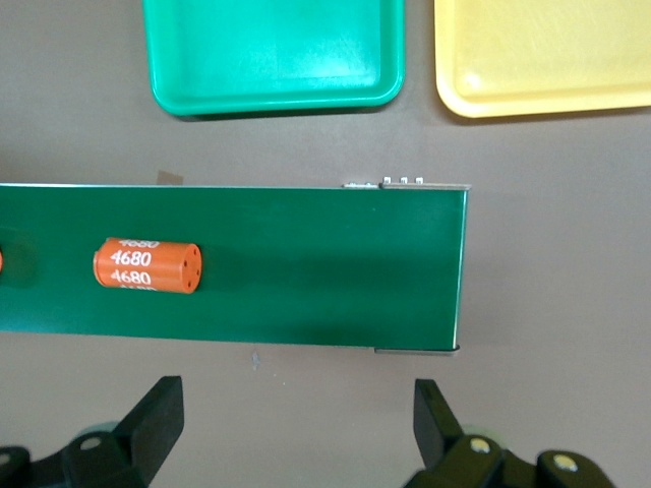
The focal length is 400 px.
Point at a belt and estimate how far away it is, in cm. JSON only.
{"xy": [306, 263], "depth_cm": 36.5}
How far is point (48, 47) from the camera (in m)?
0.421
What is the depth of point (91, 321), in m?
0.391
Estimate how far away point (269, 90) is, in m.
0.409
